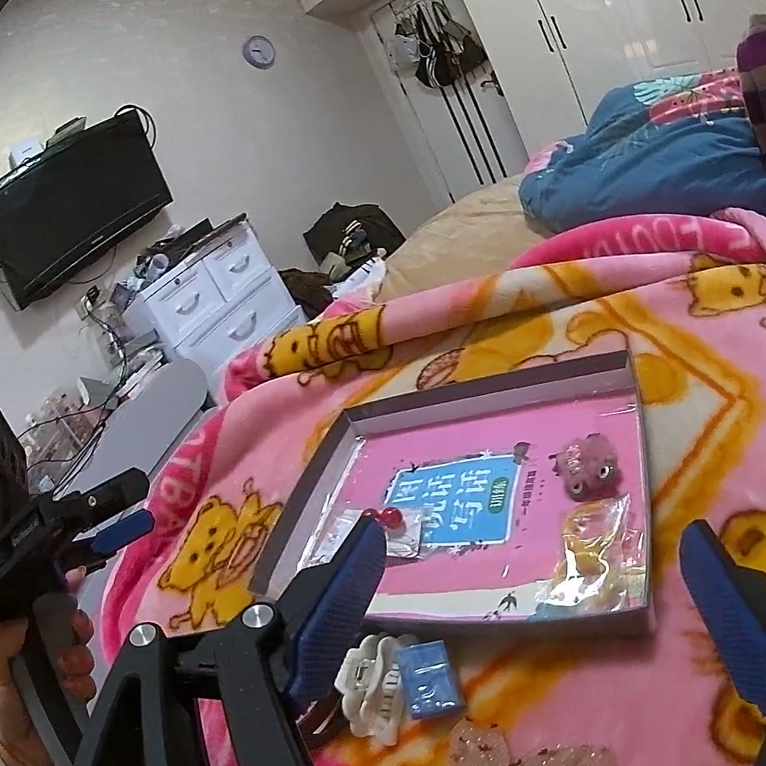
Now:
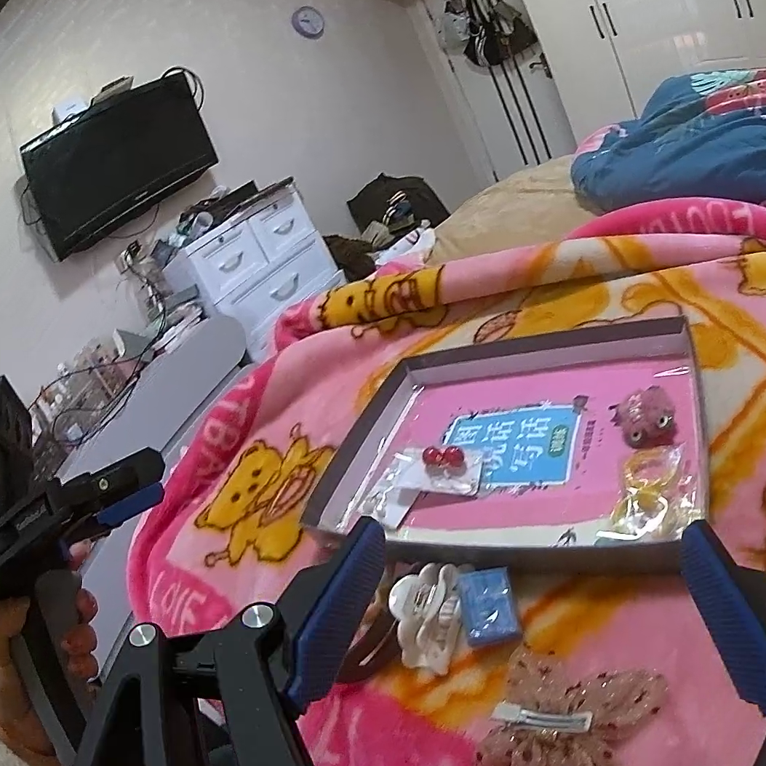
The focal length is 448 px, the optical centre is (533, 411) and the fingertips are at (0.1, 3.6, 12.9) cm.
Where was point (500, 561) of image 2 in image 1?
[437, 633]
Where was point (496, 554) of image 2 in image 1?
[433, 625]
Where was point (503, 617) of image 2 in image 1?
[443, 692]
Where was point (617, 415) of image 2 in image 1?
[557, 465]
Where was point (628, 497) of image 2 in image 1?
[567, 559]
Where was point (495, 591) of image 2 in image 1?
[433, 664]
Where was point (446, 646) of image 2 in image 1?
[392, 717]
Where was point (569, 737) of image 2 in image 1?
out of view
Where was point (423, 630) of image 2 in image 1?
[366, 704]
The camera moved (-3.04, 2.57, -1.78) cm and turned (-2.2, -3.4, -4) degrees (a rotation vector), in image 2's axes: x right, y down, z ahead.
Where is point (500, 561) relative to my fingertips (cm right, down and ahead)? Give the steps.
Match in image 1: (437, 633)
Lens distortion: too large to triangulate
Estimated depth ~ 26.1 cm
Right of the camera ~ -2.1 cm
Down from the camera ~ 9.2 cm
From the fingertips = (right, down, depth) - fingertips = (-2.1, 9.2, 26.1) - (0.1, 3.6, 12.9) = (-2.2, 5.6, 13.2) cm
Between the fingers? no
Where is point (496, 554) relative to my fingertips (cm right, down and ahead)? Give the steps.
Match in image 1: (433, 625)
Lens distortion: too large to triangulate
Estimated depth ~ 25.6 cm
Right of the camera ~ -2.2 cm
Down from the camera ~ 8.5 cm
From the fingertips = (right, down, depth) - fingertips = (-2.2, 8.5, 25.6) - (0.1, 3.6, 12.9) = (-2.3, 4.9, 12.7) cm
Between the fingers? no
